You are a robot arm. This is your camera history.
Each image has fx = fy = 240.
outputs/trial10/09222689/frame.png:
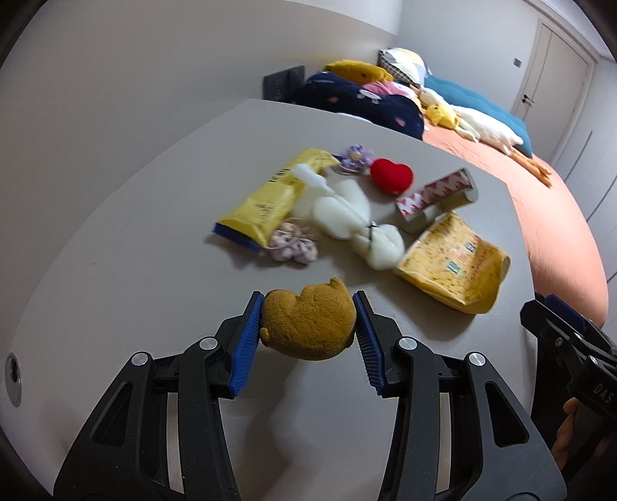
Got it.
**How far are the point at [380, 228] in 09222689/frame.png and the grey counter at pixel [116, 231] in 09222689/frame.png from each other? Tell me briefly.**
About 25.2 cm.

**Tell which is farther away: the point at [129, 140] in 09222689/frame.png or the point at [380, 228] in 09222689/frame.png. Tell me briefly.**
The point at [129, 140] in 09222689/frame.png is further away.

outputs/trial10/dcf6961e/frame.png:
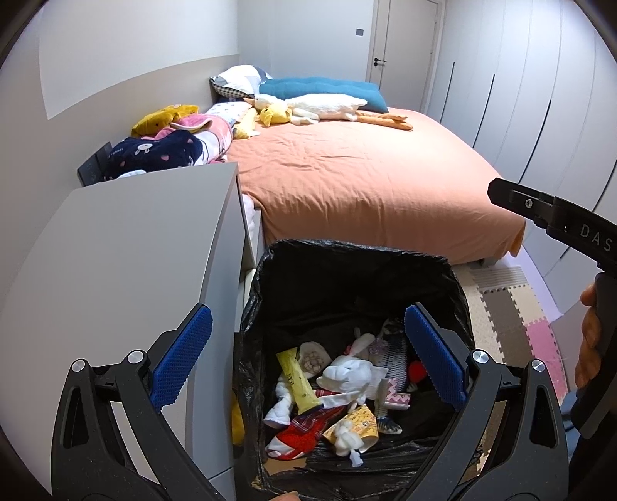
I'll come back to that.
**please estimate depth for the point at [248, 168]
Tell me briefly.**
Depth: 94.0 cm.

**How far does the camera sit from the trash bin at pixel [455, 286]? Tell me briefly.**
It's about 34.1 cm away.

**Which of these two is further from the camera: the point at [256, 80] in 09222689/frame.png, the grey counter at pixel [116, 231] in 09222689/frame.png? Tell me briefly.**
Looks like the point at [256, 80] in 09222689/frame.png.

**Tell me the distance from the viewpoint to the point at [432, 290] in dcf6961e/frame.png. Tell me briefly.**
Close to 38.2 cm.

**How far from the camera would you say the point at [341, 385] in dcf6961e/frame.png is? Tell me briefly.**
The camera is 35.4 cm from the point at [341, 385] in dcf6961e/frame.png.

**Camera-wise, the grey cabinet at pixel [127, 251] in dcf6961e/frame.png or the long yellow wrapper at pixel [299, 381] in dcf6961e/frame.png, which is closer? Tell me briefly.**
It's the grey cabinet.

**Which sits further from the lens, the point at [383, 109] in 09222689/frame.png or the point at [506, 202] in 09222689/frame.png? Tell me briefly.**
The point at [383, 109] in 09222689/frame.png, by depth.

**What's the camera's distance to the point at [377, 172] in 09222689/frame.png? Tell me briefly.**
It's 23.1 cm away.

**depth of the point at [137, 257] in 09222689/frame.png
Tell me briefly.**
Approximately 16.9 cm.

